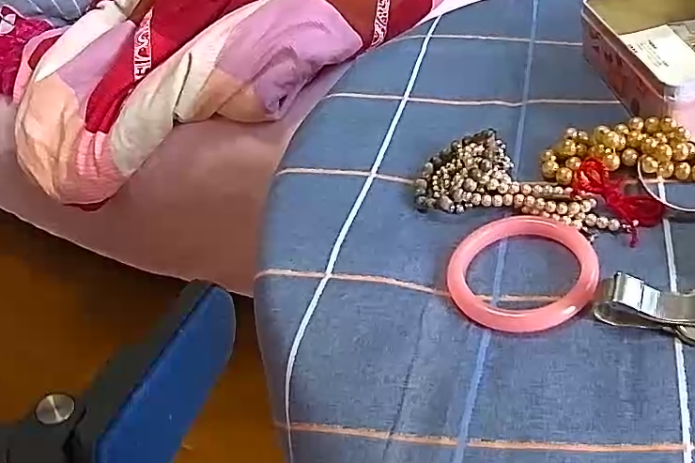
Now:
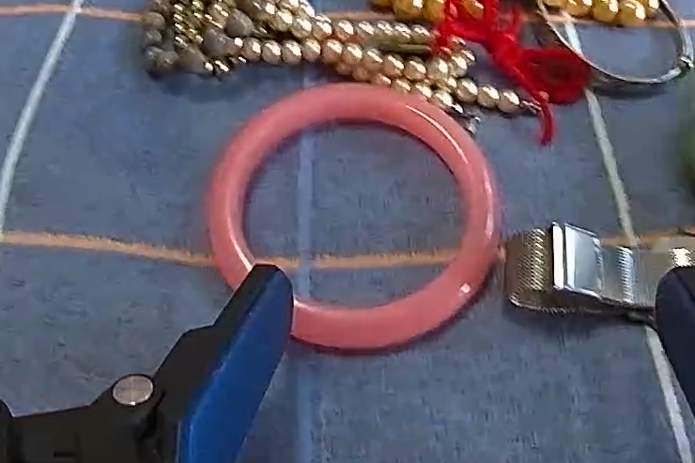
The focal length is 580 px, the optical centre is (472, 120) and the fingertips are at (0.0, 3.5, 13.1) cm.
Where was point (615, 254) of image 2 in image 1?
[655, 294]
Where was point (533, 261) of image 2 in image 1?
[606, 292]
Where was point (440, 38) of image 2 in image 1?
[575, 192]
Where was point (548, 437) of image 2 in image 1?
[604, 381]
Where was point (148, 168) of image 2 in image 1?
[417, 253]
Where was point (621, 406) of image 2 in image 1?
[649, 371]
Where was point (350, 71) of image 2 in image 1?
[529, 210]
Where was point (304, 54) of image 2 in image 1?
[504, 201]
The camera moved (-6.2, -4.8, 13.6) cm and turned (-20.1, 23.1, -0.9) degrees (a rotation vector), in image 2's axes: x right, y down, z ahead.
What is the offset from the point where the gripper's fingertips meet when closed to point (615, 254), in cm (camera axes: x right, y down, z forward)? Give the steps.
Match in image 1: (655, 294)
Lens distortion: noticeable, but triangulation still works here
Without the rotation = (655, 294) rotated by (20.1, -23.1, 0.9) degrees = (410, 81)
Shift in x = 410 − 615 = -205 px
Pixels from centre = 410 − 472 = -62 px
Depth = (focal length × move right − pixels from centre × move ahead) / shift = (580 × (-6.2) − (-62) × 13.6) / (-205) = (-3596 − (-843.2)) / (-205) = -2752.8 / (-205) = 13.4 cm
Right of the camera ≈ 3.5 cm
Down from the camera ≈ 3.3 cm
Offset = (right, down, depth) − fingertips = (3.5, 3.3, 13.4) − (0.0, 3.5, 13.1) = (3.5, -0.2, 0.3) cm
Between the fingers? maybe
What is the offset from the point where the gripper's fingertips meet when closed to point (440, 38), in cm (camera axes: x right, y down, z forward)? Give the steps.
Match in image 1: (575, 192)
Lens distortion: small
Without the rotation = (575, 192) rotated by (20.1, -23.1, 0.9) degrees = (335, -18)
Shift in x = 335 − 440 = -105 px
Pixels from centre = 335 − 472 = -137 px
Depth = (focal length × move right − pixels from centre × move ahead) / shift = (580 × (-6.2) − (-137) × 13.6) / (-105) = (-3596 − (-1863.2)) / (-105) = -1732.8 / (-105) = 16.5 cm
Right of the camera = (x − centre x) × depth / focal length = (440 − 472) × 16.5 / 580 = -0.9 cm
Down from the camera = (y − centre y) × depth / focal length = (38 − 120) × 16.5 / 580 = -2.3 cm
Offset = (right, down, depth) − fingertips = (-0.9, -2.3, 16.5) − (0.0, 3.5, 13.1) = (-0.9, -5.8, 3.4) cm
Between the fingers? no
